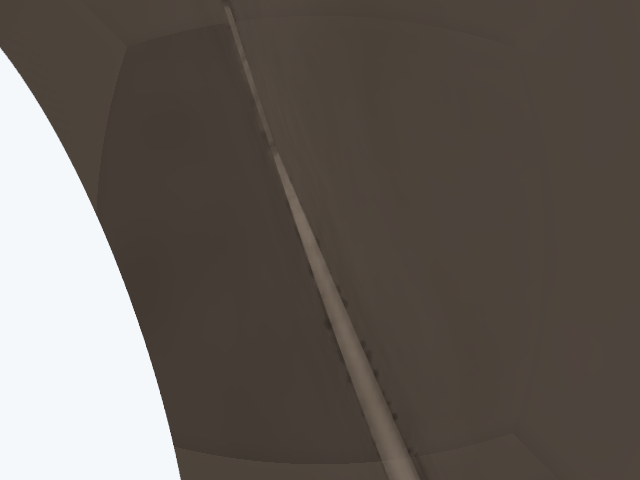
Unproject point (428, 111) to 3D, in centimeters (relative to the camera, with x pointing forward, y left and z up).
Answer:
(13.9, -6.0, 7.1)

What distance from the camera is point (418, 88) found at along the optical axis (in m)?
0.138

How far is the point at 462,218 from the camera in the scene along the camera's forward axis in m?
0.147

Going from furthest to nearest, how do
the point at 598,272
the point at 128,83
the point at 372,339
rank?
the point at 372,339 → the point at 598,272 → the point at 128,83

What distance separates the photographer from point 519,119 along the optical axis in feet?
0.264

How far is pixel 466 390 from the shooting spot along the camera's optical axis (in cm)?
20.4

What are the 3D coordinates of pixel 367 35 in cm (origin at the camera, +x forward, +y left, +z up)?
(16.2, -3.3, 14.3)

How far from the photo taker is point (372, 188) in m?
0.300

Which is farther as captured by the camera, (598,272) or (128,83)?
(598,272)

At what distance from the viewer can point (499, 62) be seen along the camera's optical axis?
0.076 metres

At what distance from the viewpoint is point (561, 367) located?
0.087 metres

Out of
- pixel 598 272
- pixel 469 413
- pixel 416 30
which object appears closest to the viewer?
pixel 598 272

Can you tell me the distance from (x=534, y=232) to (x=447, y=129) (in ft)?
0.225

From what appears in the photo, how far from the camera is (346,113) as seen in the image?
0.937 feet

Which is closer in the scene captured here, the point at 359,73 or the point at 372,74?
the point at 372,74

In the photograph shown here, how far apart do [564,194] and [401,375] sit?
20.12 inches

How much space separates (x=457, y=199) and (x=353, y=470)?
0.141 m

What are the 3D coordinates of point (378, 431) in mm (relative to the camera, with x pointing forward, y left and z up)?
(910, -224, -735)

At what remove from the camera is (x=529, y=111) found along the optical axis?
0.074m

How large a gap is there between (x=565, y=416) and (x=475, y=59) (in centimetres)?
16.8

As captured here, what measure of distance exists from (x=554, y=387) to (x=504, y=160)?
0.364ft

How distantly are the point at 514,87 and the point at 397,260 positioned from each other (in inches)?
9.38

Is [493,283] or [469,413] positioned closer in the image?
[493,283]
